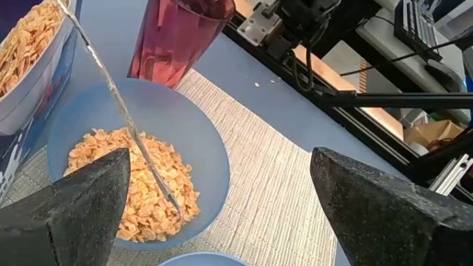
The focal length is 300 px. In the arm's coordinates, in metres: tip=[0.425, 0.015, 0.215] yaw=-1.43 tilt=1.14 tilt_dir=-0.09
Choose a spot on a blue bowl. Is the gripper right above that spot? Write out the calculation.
Blue bowl: pixel (167, 116)
Going straight down, the gripper lands: below the picture
Gap right in the picture ≈ 0.035 m
Gap up in the picture ≈ 0.167 m
Picture right, in the arm's axes = (cos(yaw), sin(yaw)) = (cos(-1.43), sin(-1.43)) = (0.140, -0.990)
Picture up, in the arm's axes = (-sin(yaw), cos(yaw)) = (0.990, 0.140)
Move = gap right × picture right + gap up × picture up = 0.035 × (0.140, -0.990) + 0.167 × (0.990, 0.140) = (0.170, -0.011) m
New position = tip + move = (0.425, 0.015) + (0.170, -0.011) = (0.595, 0.004) m
Distance to move = √(0.170² + (-0.011)²) = 0.170 m
Lined up (within 0.02 m)? 0.170 ≥ 0.02, so no
